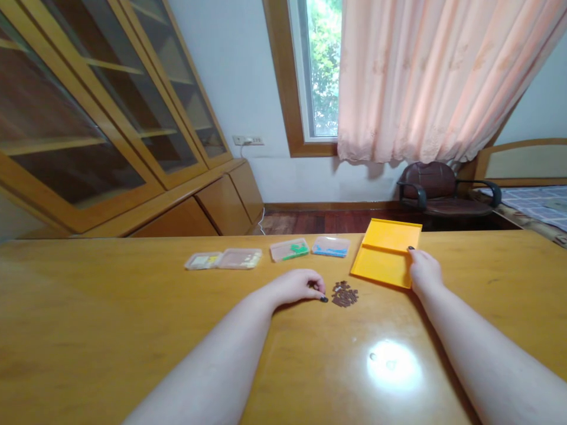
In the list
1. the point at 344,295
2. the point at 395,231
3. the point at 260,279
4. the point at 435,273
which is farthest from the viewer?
the point at 260,279

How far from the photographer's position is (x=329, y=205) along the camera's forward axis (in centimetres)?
185.2

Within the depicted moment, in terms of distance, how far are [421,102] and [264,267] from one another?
1.592m

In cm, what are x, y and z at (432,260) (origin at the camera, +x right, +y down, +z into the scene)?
(29.5, 13.0, 31.1)

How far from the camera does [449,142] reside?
3.786ft

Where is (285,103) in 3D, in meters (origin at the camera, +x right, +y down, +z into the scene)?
(0.023, -1.017, 1.320)

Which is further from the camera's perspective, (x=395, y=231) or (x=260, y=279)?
(x=260, y=279)

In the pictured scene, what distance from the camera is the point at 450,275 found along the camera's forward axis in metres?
0.350

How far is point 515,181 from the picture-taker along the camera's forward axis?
106.3 cm

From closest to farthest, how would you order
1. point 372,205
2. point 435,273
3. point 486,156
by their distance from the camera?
point 435,273
point 486,156
point 372,205

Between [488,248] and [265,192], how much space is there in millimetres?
1641

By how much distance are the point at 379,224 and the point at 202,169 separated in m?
1.206

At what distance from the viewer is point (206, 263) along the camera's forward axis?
521 mm

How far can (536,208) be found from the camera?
0.819 metres

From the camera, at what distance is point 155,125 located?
1.569m

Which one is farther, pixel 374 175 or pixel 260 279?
pixel 374 175

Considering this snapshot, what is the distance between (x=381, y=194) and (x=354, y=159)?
0.534 m

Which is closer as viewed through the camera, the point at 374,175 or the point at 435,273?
the point at 435,273

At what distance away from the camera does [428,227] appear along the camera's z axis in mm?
1502

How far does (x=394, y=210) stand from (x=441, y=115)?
3.473 ft

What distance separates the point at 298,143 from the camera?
1.485m

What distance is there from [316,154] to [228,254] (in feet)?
4.359

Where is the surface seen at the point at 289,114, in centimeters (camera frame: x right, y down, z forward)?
(4.7, -93.7, 135.4)
